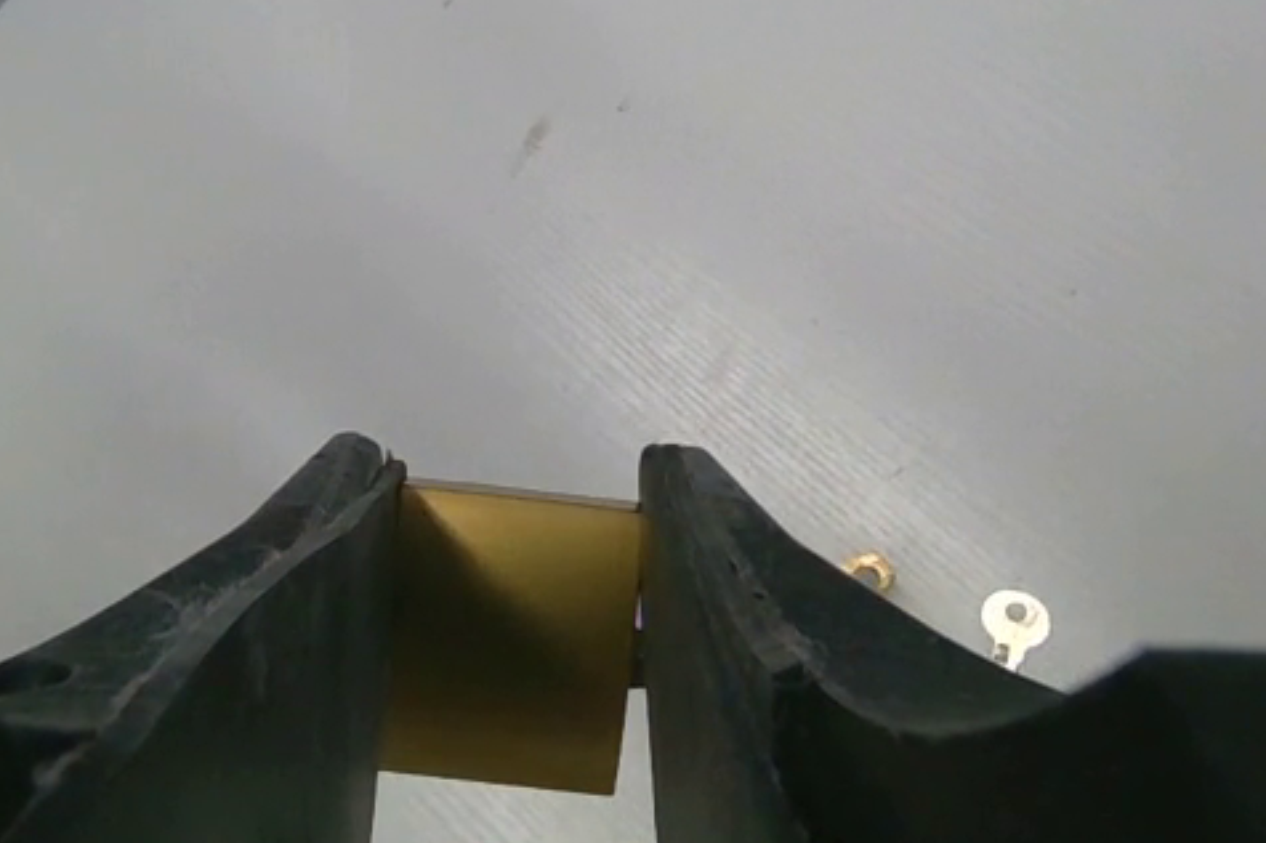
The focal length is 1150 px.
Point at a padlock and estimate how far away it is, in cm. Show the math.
Location: (511, 631)
Edge pixels: (498, 782), (527, 494)
Size in pixels = √((527 − 498)² + (782 − 494)²) = 289 px
True size ≈ 3.7 cm
Depth = focal length × true size ÷ size in pixels = 1150 × 3.7 ÷ 289 = 14.7 cm
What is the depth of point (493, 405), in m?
0.42
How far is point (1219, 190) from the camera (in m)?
0.37
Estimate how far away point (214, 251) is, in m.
0.47
